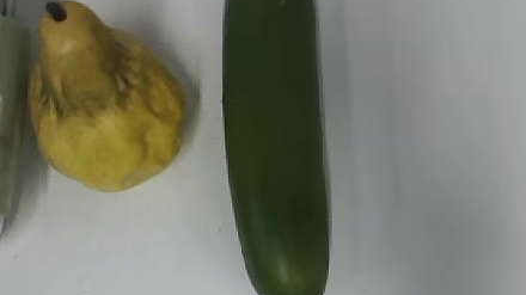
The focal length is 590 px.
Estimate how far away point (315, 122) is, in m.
0.27
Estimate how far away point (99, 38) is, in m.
0.23
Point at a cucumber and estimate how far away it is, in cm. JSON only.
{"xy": [273, 130], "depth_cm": 25.7}
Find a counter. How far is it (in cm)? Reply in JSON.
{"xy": [483, 145], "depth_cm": 29.6}
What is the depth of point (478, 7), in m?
0.30
